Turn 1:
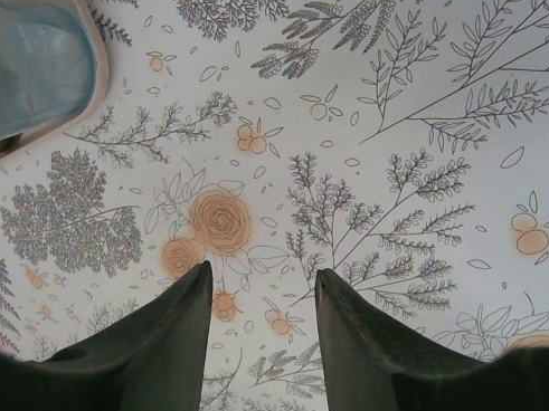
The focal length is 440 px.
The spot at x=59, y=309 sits 13.1 inches from the camera.
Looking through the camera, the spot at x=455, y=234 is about 8.1 inches away.
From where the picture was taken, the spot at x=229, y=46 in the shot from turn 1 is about 8.7 inches away.
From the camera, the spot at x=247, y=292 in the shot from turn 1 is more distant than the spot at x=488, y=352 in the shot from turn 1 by 1.7 inches.
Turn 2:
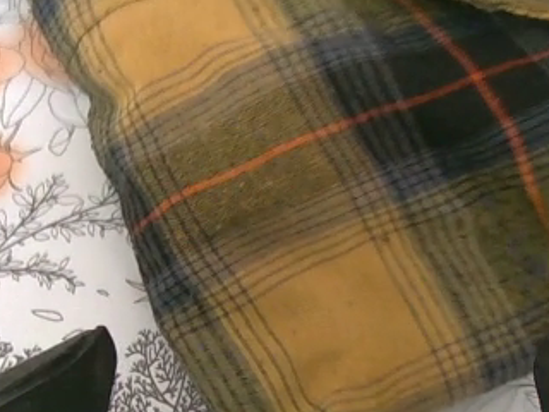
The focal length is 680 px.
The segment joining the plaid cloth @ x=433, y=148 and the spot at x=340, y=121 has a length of 1.0 inches.
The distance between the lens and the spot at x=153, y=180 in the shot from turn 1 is 10.3 inches.
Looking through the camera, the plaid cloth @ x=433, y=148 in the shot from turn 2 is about 7.0 inches away.
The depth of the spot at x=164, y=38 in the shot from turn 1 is 9.2 inches.
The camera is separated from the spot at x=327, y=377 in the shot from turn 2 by 6.5 inches.
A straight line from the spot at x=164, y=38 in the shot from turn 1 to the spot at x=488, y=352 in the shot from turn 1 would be 9.1 inches long.
